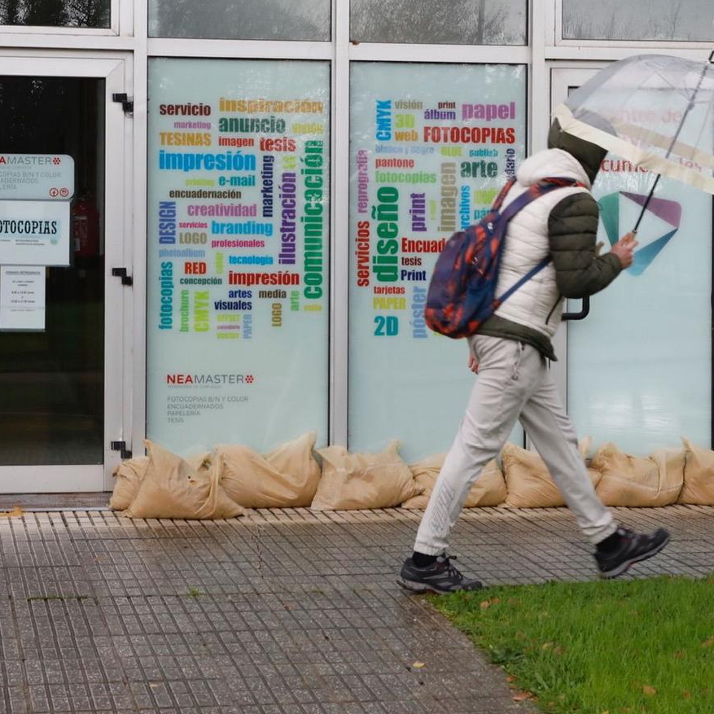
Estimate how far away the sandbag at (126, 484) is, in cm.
870.3
